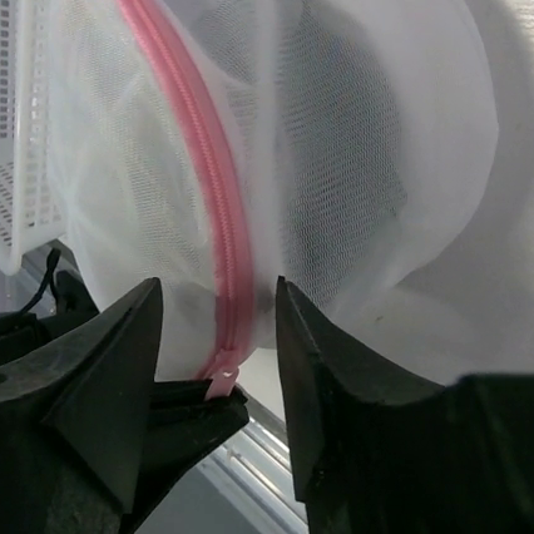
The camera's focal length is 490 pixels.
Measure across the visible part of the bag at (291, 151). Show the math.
Physical size ≈ 18.9 cm
Edges: (54, 193), (496, 115)
Size in pixels = sqrt((496 - 54)^2 + (193 - 115)^2) = 449 px
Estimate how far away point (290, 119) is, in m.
0.152
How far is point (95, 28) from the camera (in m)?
0.160
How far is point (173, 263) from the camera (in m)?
0.154
